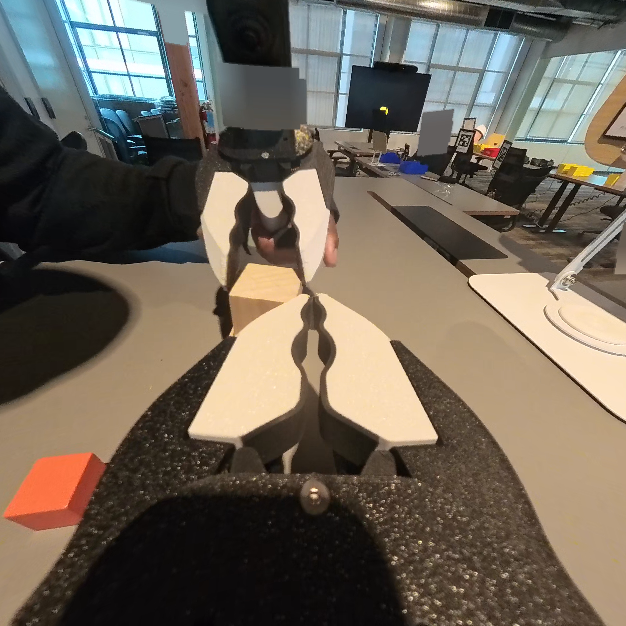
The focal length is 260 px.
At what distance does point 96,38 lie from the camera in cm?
426.0

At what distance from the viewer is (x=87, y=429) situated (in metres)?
0.17

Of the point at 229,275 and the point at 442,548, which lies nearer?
the point at 442,548

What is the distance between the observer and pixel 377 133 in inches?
158.63

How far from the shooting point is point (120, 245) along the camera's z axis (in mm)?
324

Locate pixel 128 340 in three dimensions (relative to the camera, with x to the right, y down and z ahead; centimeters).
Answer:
(-16.7, 2.5, 23.7)

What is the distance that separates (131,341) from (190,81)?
2.98m

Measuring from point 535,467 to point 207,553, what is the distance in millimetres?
218

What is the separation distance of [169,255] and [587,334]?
0.50m

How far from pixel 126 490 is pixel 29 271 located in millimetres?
402

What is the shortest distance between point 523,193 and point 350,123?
356.0 cm

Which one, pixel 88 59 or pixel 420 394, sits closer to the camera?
pixel 420 394

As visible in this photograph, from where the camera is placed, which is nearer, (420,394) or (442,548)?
(442,548)

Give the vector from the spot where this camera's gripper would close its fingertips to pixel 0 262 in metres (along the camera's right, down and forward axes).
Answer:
(-0.392, -0.053, 0.187)

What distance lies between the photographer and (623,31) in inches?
175.78

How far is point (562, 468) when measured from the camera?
0.17 m

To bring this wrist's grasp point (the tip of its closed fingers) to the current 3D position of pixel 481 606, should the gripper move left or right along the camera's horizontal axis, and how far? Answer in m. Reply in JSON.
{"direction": "right", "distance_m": 0.025}

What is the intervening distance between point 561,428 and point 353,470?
6.43 inches

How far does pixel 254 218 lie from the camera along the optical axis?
9.08 inches

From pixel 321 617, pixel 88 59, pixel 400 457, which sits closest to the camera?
pixel 321 617

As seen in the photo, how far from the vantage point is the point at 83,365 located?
213 mm

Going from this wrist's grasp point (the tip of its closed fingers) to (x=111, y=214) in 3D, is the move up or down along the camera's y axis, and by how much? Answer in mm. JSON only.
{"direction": "up", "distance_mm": 103}

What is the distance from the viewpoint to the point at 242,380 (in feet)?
0.25

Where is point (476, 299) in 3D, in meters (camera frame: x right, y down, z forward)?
(0.201, -0.016, 0.322)

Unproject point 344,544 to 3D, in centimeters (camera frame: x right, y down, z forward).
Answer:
(0.5, 3.8, 4.3)

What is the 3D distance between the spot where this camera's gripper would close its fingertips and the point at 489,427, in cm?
16.8

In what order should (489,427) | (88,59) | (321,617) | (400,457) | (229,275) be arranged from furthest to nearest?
(88,59) > (489,427) > (229,275) > (400,457) > (321,617)
